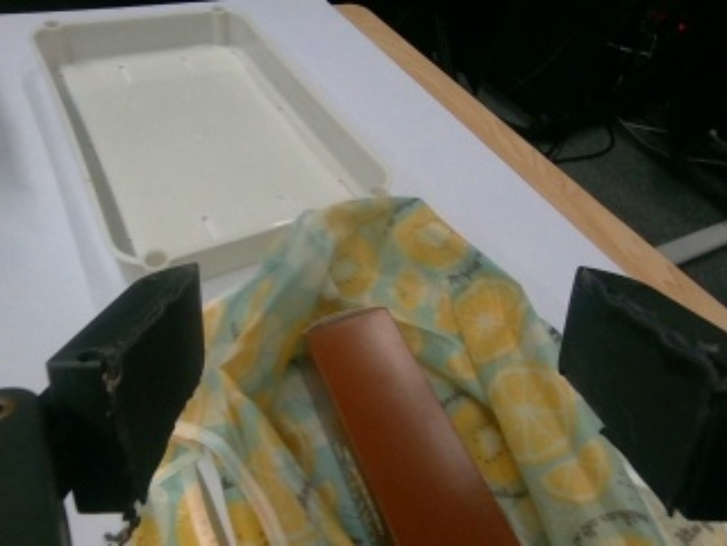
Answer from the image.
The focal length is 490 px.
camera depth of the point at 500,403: 257 millimetres
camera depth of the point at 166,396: 78 millimetres
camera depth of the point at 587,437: 222 millimetres
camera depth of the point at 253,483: 230 millimetres
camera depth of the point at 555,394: 239 millimetres
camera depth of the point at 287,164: 418 millimetres
